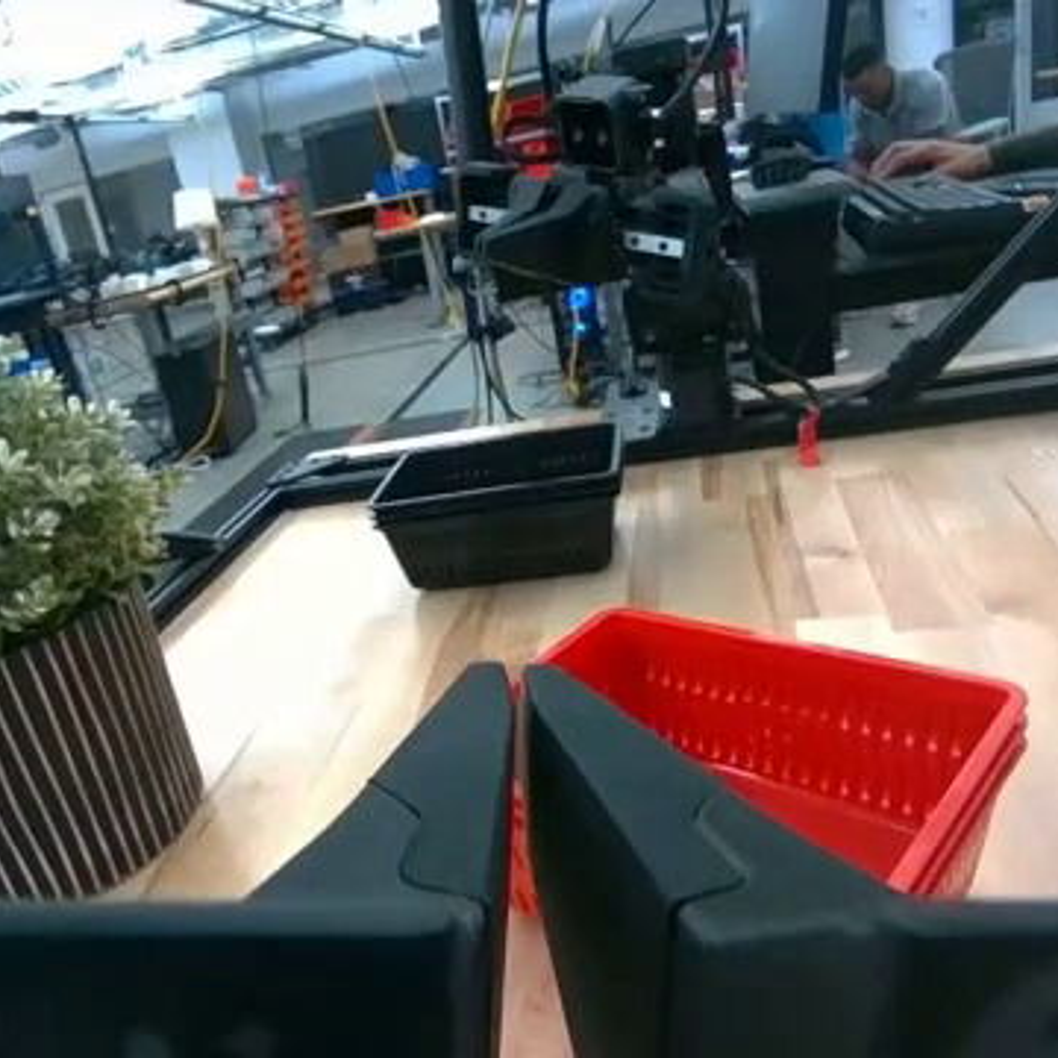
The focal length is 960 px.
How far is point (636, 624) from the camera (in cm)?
36.7
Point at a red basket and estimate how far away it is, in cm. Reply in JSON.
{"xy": [868, 745], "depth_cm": 31.3}
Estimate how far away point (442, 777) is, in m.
0.08
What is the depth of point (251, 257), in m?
4.22
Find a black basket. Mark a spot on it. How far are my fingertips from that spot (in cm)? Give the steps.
Where the fingertips would meet: pixel (517, 704), depth ~ 11.0 cm
Black basket: pixel (495, 509), depth ~ 54.4 cm
Forward = object depth - fingertip depth = 54.4 - 11.0 = 43.4 cm
Right of the fingertips ~ 2.7 cm
Down from the fingertips ~ -3.5 cm
Total distance = sqrt(forward**2 + right**2 + down**2) = sqrt(43.4**2 + 2.7**2 + (-3.5)**2) = 43.6 cm
